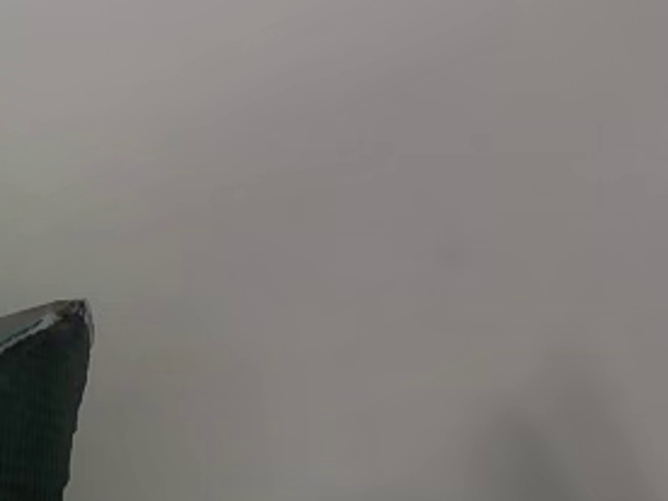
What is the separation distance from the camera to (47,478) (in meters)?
0.09

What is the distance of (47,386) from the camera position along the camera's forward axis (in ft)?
0.29

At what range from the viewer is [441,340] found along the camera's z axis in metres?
0.14

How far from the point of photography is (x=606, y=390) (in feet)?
0.45

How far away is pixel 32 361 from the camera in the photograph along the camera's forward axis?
87mm

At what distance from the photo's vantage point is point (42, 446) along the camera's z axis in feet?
0.28
